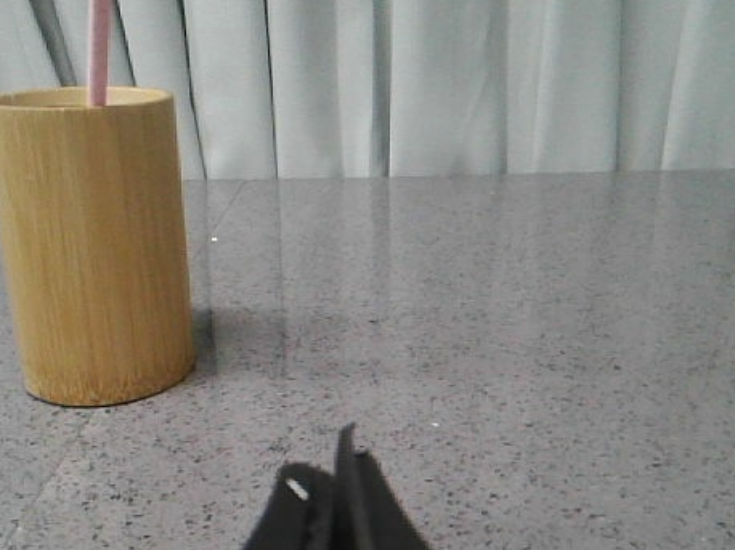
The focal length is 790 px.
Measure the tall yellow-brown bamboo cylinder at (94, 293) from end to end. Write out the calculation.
Actual size ≈ 15.0 cm
Opposite edges: (74, 88), (105, 404)
Size in the image = √((105 − 74)² + (404 − 88)²) = 318 px
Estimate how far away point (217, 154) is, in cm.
76.8
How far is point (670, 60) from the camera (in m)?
0.71
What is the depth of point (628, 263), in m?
0.51
